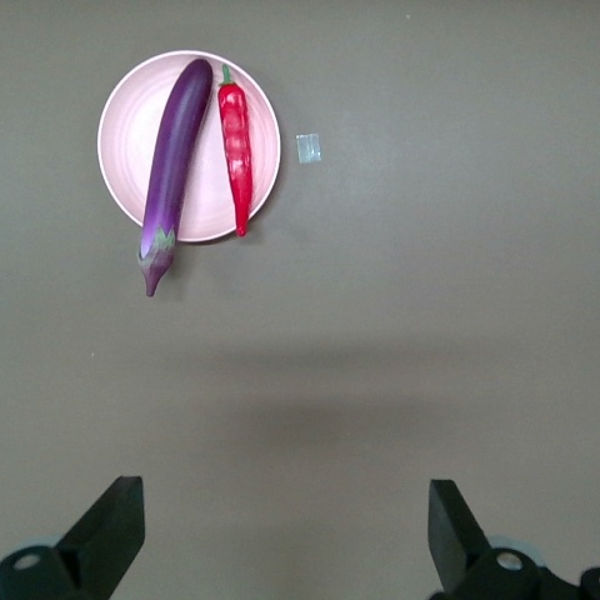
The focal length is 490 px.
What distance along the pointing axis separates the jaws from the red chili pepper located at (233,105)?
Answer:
Roughly 359 millimeters.
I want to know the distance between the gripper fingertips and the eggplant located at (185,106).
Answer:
Roughly 444 millimeters.
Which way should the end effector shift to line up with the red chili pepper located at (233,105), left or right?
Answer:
Left.
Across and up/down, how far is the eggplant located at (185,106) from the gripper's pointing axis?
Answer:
Left 127 millimeters; up 237 millimeters.
